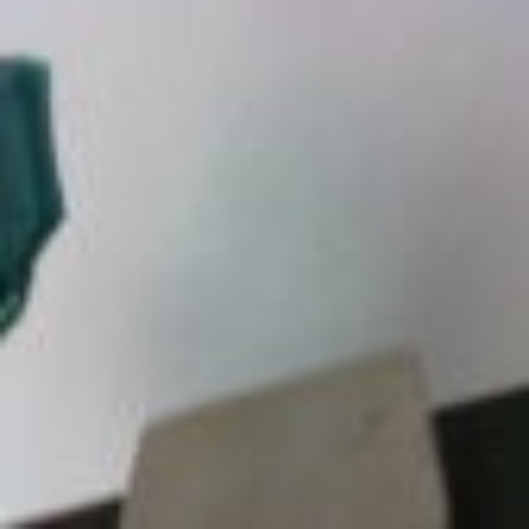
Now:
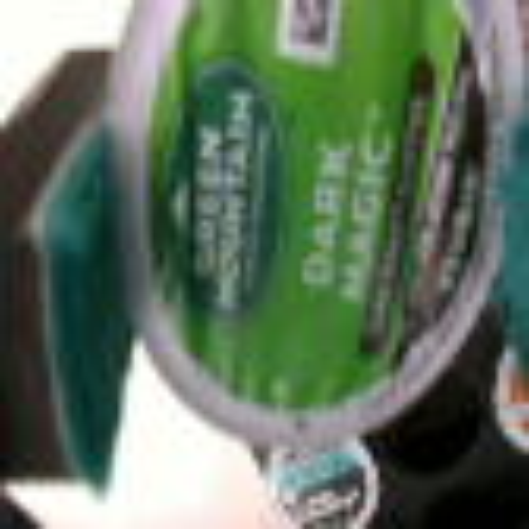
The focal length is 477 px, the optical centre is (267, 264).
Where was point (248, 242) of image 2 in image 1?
out of view
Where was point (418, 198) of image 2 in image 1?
out of view
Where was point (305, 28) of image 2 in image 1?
out of view
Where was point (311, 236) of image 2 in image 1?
out of view
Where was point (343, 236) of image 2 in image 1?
out of view
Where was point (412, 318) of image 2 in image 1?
out of view
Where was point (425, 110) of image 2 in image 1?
out of view
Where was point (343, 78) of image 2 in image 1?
out of view
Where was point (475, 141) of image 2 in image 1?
out of view
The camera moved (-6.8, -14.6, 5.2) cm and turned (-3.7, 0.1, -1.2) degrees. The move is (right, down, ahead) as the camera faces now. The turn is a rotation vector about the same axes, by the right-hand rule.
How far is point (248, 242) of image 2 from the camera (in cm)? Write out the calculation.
Match in image 1: out of view, so can't triangulate
Depth ≈ 8.8 cm
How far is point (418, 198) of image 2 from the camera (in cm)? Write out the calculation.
Match in image 1: out of view, so can't triangulate
Depth ≈ 9.2 cm
